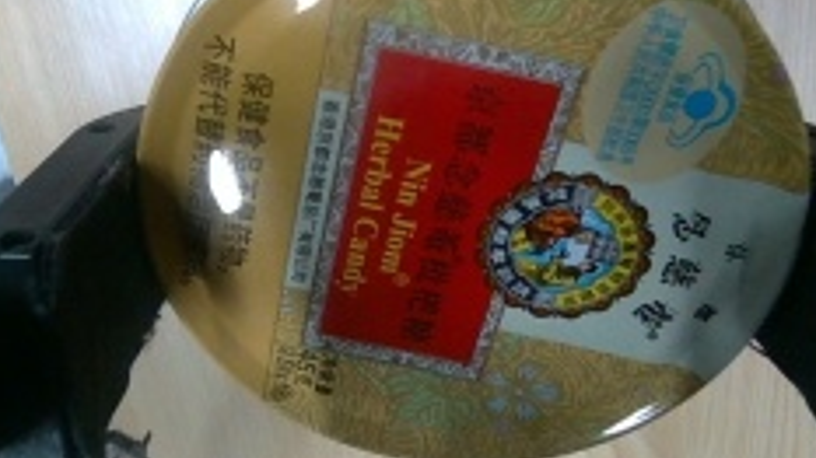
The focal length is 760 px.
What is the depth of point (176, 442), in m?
0.347
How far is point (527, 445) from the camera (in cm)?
8.9
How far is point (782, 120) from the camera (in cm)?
7.5
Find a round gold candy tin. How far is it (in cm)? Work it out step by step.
Pixel: (478, 152)
Edge pixels: (187, 23), (766, 312)
Size in pixels = sqrt((766 - 187)**2 + (312 - 23)**2) = 647 px
Actual size ~ 6.9 cm
Distance = focal length * actual size / size in pixels = 760 * 6.9 / 647 = 8.1 cm
